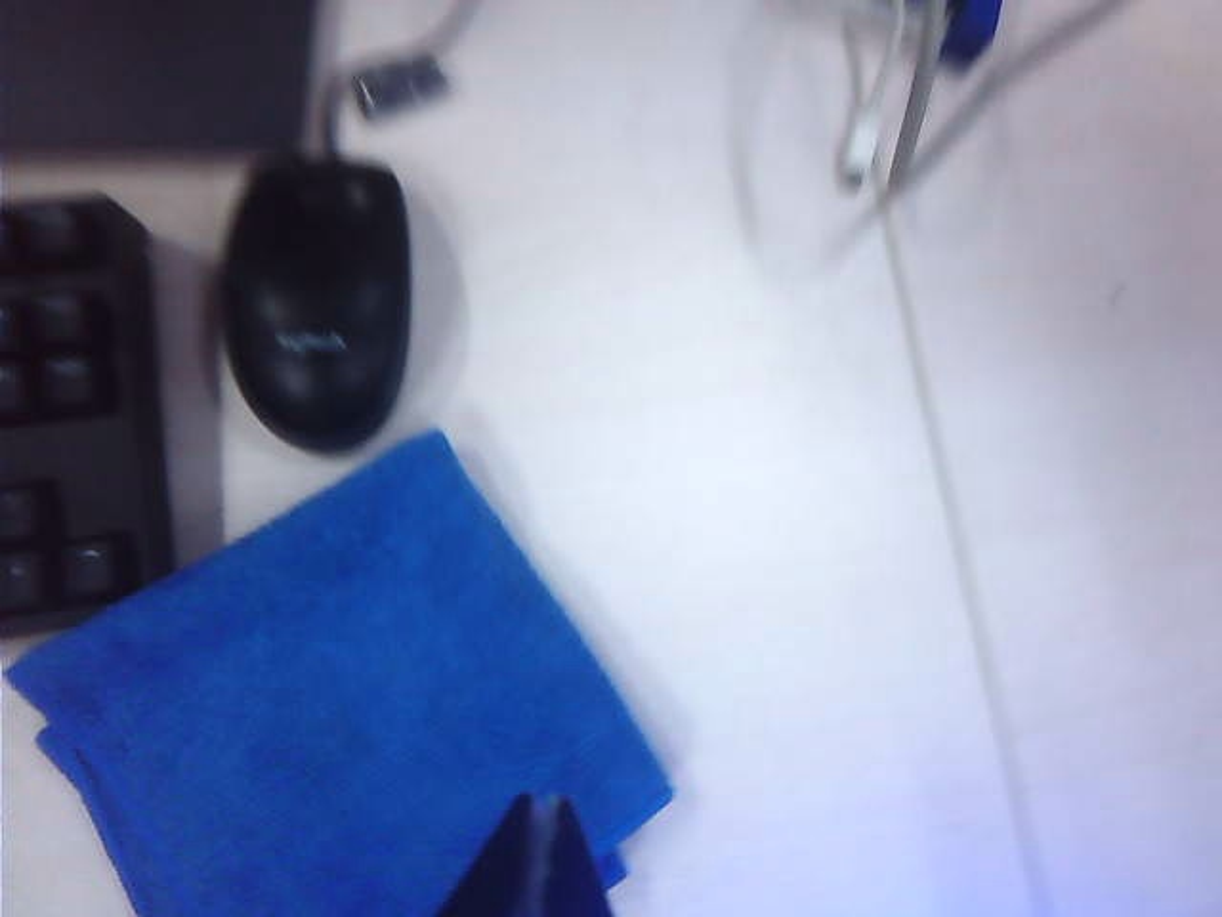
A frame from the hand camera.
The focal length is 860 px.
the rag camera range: 0.274 m
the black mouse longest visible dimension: 0.106 m
